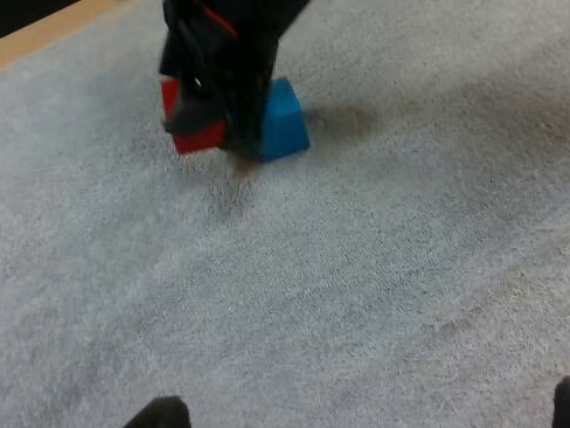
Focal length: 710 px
how about the surface at (366, 109), is it farther than 28 cm from the camera
True or false? true
Any blue cube in view? True or false? true
please estimate depth for the red cube located at (203, 140)
Measure in cm. 48.5
